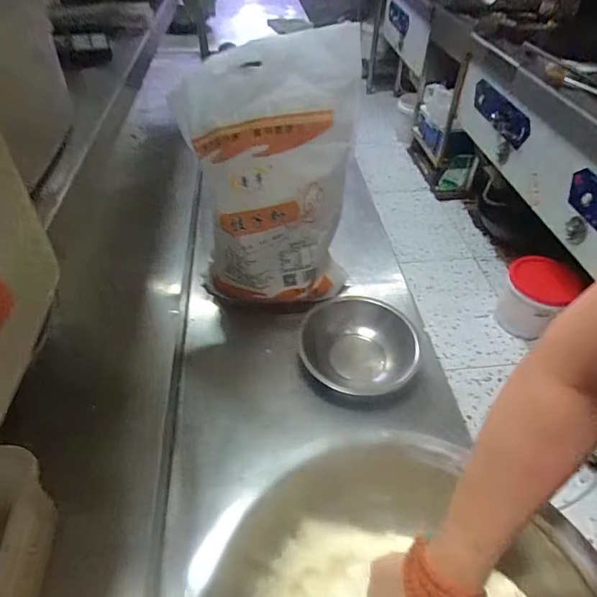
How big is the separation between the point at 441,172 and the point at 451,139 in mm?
281

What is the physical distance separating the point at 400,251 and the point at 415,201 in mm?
428

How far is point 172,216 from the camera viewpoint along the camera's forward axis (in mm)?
759

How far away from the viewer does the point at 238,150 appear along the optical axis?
567 millimetres

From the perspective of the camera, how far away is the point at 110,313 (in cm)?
82.9

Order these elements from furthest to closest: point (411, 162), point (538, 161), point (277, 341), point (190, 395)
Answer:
point (411, 162), point (538, 161), point (277, 341), point (190, 395)

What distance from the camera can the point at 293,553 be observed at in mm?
437

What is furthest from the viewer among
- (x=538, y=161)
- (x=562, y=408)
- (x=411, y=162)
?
(x=411, y=162)

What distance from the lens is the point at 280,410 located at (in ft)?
1.96

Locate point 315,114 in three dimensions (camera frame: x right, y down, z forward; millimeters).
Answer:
(23, -249, 555)

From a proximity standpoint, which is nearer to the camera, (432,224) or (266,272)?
(266,272)

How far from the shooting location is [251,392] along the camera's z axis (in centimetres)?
61.9

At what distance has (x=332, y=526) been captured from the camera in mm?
464

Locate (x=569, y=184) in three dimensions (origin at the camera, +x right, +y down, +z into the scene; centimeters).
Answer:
(92.1, -38.8, 139.4)

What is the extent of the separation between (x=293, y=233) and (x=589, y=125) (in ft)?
3.85

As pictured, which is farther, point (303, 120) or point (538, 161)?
point (538, 161)

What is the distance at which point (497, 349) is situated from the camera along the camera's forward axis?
5.329 feet

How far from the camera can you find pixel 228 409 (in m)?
0.59

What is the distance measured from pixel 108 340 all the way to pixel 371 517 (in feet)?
2.01

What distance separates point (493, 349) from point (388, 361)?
1195mm

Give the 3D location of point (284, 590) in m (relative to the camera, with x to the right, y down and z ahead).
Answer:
(-0.014, 0.296, 0.416)

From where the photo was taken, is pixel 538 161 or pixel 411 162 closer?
pixel 538 161

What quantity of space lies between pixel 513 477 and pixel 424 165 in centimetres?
255.5
